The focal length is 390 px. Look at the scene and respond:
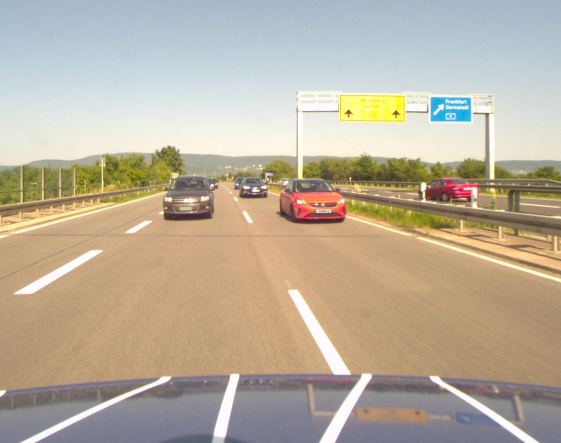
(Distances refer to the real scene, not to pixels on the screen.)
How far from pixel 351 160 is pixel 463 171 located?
28041mm

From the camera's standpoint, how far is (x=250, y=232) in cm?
1154

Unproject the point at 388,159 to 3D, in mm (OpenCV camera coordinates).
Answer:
(15518, -9355, 59067)

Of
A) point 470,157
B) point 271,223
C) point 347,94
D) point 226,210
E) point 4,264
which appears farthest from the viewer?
point 470,157

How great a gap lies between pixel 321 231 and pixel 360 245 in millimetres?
2496

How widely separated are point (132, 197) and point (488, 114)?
1151 inches

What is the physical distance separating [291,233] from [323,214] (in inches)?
143

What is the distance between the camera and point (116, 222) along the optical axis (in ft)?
47.0

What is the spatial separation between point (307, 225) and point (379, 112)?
20687 millimetres

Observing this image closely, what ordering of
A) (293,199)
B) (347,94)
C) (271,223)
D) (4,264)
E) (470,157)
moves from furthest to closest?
(470,157), (347,94), (293,199), (271,223), (4,264)

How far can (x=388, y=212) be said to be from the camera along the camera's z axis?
13.9 m

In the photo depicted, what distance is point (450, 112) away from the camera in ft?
103

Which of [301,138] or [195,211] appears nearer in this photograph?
[195,211]

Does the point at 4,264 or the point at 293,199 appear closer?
the point at 4,264

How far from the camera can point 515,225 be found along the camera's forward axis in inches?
299

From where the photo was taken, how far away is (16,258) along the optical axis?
26.2 feet

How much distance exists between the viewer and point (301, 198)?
14.5 meters

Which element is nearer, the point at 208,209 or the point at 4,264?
the point at 4,264

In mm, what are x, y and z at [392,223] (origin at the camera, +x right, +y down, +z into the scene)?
(3319, 19, 12355)

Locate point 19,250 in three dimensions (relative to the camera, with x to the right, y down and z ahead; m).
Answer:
(-6.29, 0.70, 8.81)

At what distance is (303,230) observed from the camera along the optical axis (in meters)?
11.8

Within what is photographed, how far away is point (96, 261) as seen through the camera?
25.0 ft

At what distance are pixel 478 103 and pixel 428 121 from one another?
4.33 metres
